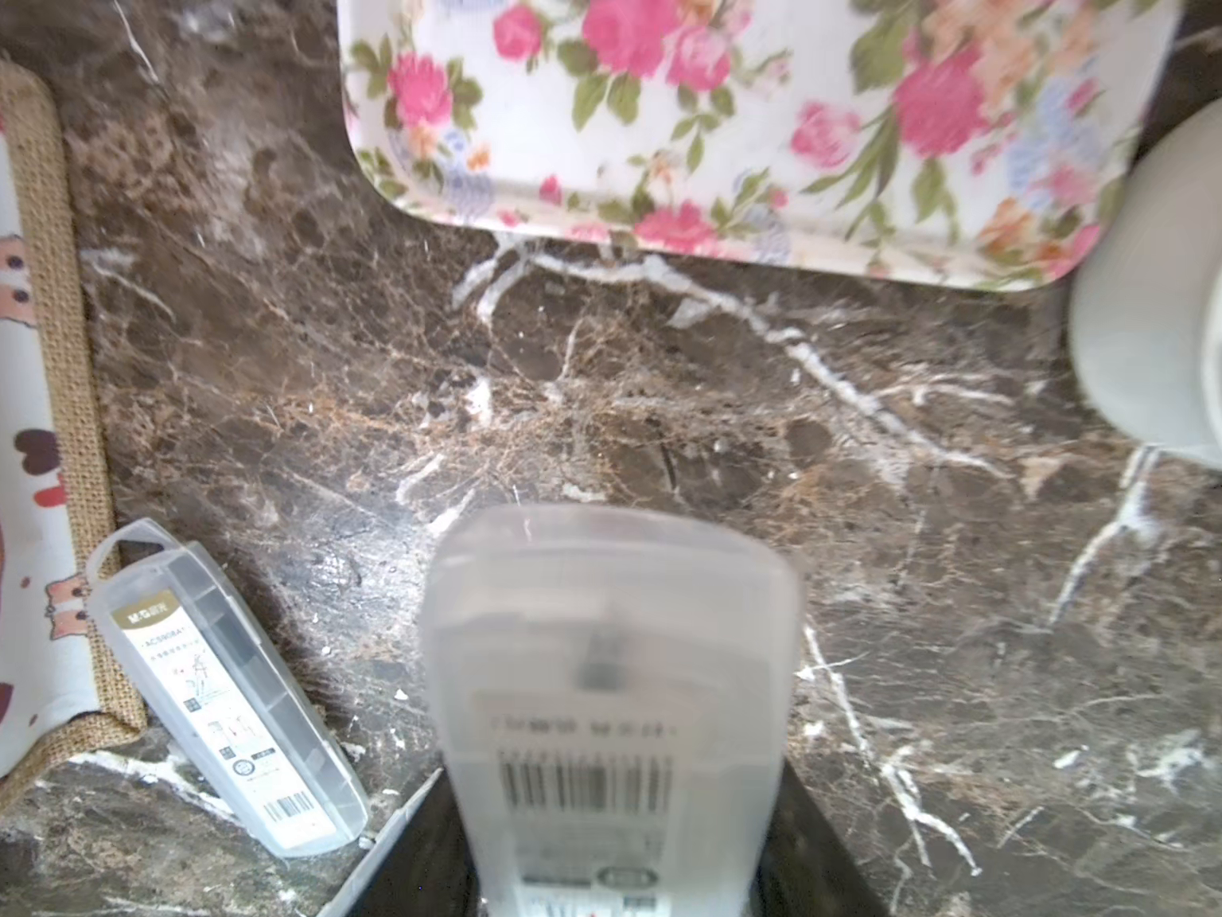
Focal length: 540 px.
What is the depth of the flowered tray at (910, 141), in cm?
14.7
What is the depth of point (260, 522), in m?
0.19
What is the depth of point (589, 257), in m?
0.17
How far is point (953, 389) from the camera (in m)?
0.18
